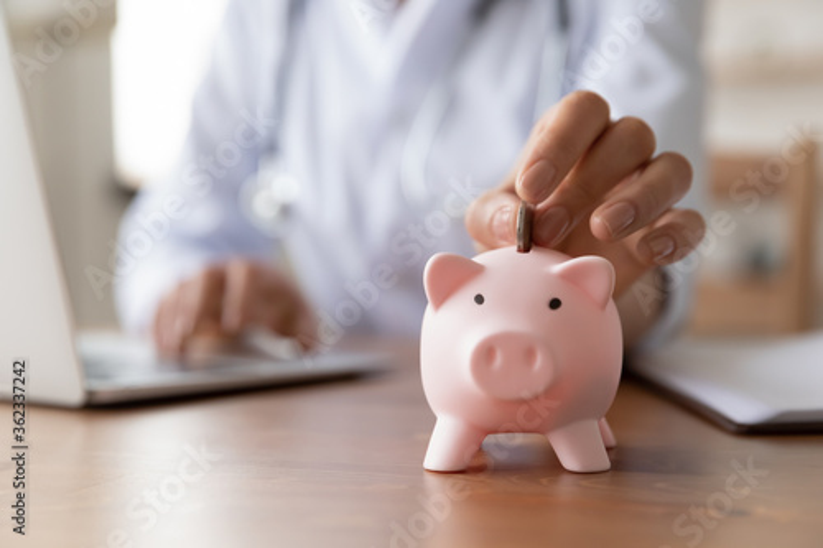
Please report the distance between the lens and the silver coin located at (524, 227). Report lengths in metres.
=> 0.459
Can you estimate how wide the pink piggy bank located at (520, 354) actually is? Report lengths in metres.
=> 0.069
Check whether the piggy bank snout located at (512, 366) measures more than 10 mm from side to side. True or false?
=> true
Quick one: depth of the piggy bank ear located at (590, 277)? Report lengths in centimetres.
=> 44.3
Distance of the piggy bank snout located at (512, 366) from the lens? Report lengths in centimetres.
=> 43.6
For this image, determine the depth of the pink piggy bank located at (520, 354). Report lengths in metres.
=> 0.435
